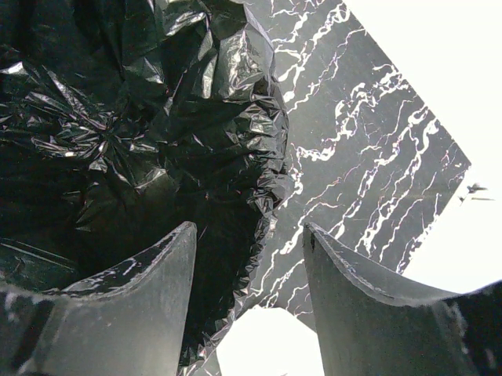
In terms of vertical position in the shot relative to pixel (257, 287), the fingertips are further up.
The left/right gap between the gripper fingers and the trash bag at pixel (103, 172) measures 15cm left.
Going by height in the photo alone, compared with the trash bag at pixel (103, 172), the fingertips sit lower.
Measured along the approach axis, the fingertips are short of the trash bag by 13cm.
